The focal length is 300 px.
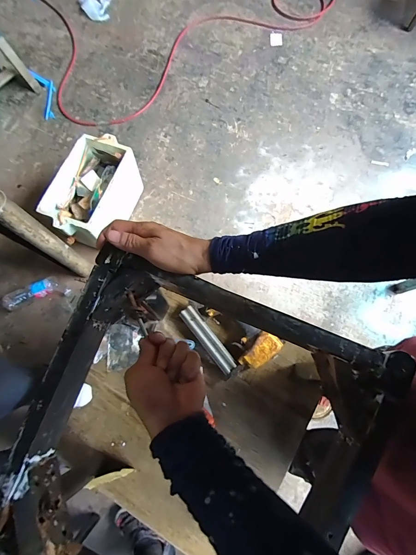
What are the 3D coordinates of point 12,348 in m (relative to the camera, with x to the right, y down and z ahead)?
(-0.844, 0.307, 1.282)

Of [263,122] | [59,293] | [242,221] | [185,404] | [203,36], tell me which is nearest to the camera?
[185,404]

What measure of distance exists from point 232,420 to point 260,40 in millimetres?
2104

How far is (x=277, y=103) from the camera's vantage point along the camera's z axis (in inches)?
66.59

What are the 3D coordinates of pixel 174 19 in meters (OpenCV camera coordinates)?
(-0.213, -1.641, 1.895)

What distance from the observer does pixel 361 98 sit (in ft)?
5.527

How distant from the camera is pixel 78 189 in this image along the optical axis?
1279 mm

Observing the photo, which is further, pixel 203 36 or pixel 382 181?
pixel 203 36

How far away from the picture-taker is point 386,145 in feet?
5.370

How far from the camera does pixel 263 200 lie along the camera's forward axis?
1.513m

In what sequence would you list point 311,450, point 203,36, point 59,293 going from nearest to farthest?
point 311,450
point 59,293
point 203,36

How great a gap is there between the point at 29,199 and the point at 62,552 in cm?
160.1

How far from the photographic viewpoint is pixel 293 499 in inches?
42.20

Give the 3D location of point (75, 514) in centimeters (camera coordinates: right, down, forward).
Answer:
(-47.3, 84.5, 106.2)

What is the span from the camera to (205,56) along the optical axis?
5.831 feet

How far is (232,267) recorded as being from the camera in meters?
0.384

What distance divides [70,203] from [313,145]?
1271 mm

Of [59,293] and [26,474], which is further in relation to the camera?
[59,293]

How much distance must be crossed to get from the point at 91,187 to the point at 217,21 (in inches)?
56.05

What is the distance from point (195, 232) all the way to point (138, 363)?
1.162 meters

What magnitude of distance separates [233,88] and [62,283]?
1.414m

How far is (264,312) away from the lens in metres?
0.368

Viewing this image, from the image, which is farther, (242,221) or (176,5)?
(176,5)
